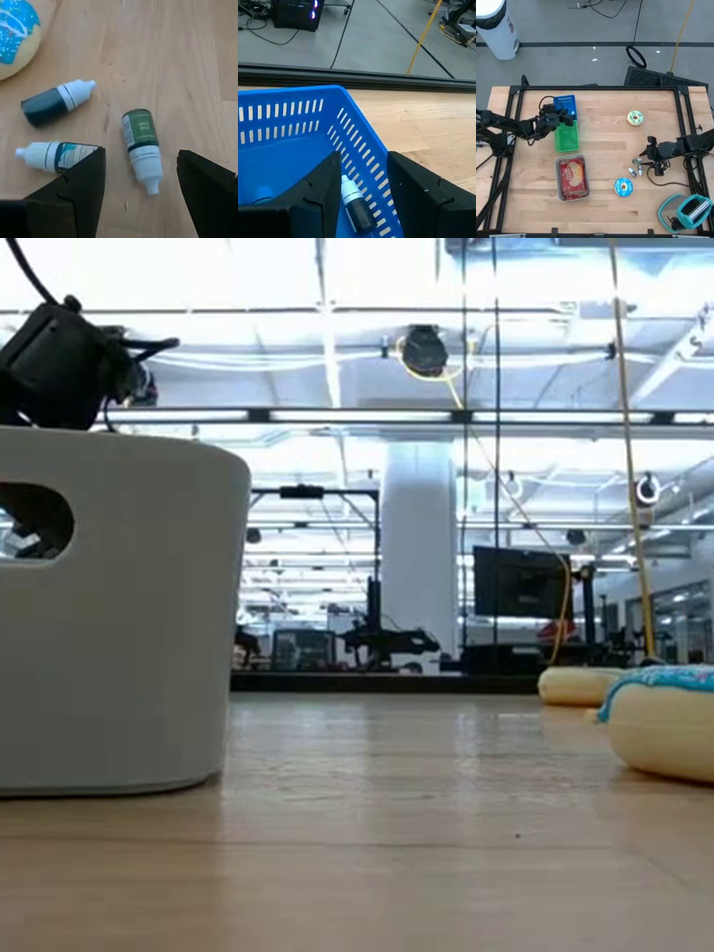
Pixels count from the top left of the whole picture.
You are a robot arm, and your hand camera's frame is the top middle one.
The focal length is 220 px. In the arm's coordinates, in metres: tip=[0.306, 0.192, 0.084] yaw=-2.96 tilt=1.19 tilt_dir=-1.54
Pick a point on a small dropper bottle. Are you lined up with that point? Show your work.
Small dropper bottle: at (355, 201)
Spot straight below the gripper: (315, 223)
Error right in the picture ≈ 0.026 m
Error up in the picture ≈ 0.014 m
Picture right, in the arm's axes = (cos(yaw), sin(yaw)) = (cos(-2.96), sin(-2.96)) = (-0.984, -0.181)
Picture up, in the arm's axes = (-sin(yaw), cos(yaw)) = (0.181, -0.984)
Move = error right × picture right + error up × picture up = 0.026 × (-0.984, -0.181) + 0.014 × (0.181, -0.984) = (-0.023, -0.018) m
Target = tip + move = (0.306, 0.192) + (-0.023, -0.018) = (0.283, 0.174) m
Distance to move = √((-0.023)² + (-0.018)²) = 0.029 m
Lined up (within 0.02 m)? 0.029 ≥ 0.02, so no
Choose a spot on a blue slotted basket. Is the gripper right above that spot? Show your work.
Blue slotted basket: at (296, 145)
Spot straight below the gripper: (315, 223)
Error right in the picture ≈ -0.027 m
Error up in the picture ≈ 0.069 m
Picture right, in the arm's axes = (cos(yaw), sin(yaw)) = (cos(-2.96), sin(-2.96)) = (-0.984, -0.181)
Picture up, in the arm's axes = (-sin(yaw), cos(yaw)) = (0.181, -0.984)
Move = error right × picture right + error up × picture up = -0.027 × (-0.984, -0.181) + 0.069 × (0.181, -0.984) = (0.039, -0.063) m
Target = tip + move = (0.306, 0.192) + (0.039, -0.063) = (0.345, 0.129) m
Distance to move = √(0.039² + (-0.063)²) = 0.074 m
Lined up (within 0.02 m)? 0.074 ≥ 0.02, so no
